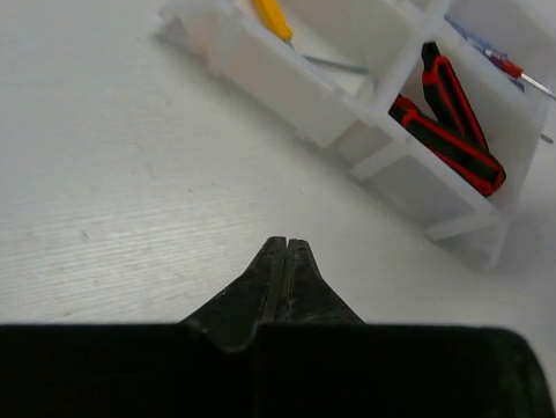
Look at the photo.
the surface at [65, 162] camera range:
32.4 cm
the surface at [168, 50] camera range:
37.4 cm
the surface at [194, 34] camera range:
35.7 cm
